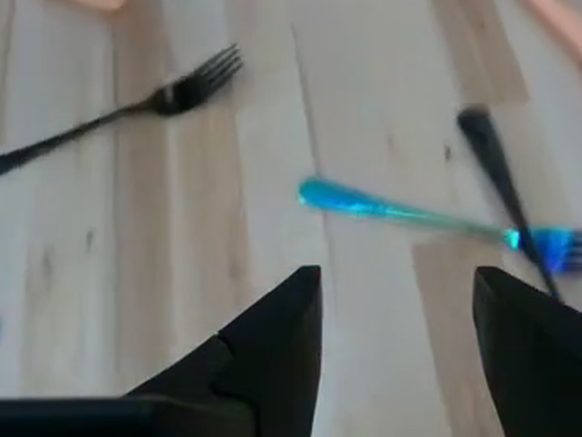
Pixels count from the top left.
Q: I need the blue fork at pixel (461, 226) at the black fork at pixel (81, 132). Do I move it left or right in the picture?
A: Left.
Q: In the photo, compared with the blue fork at pixel (461, 226), is the black fork at pixel (81, 132) down or up?
A: Up.
